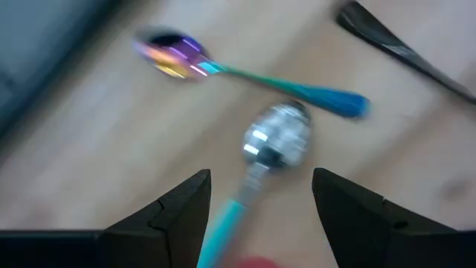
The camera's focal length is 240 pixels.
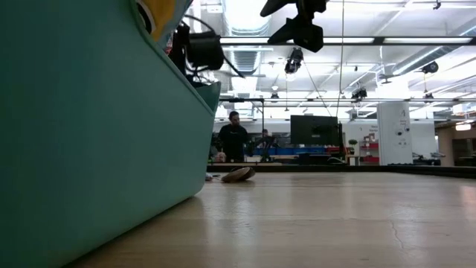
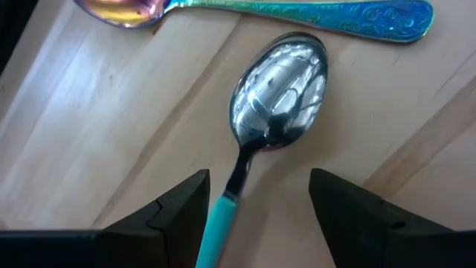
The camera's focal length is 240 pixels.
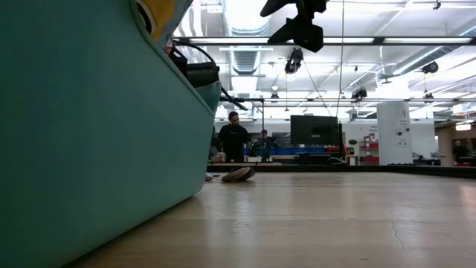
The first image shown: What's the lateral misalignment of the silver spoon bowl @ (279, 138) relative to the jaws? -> 1.7 cm right
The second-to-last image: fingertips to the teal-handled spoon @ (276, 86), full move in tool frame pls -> 0.6 cm right / 4.0 cm up / 0.9 cm forward
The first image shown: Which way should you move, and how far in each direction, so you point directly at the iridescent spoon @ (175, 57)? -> 6.0 cm left / 4.9 cm up
